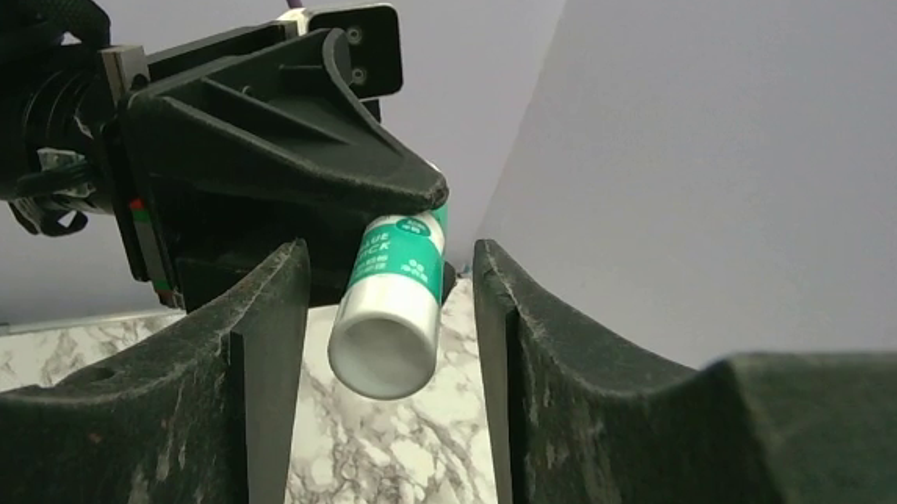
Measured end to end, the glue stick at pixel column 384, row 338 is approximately 0.04 m.
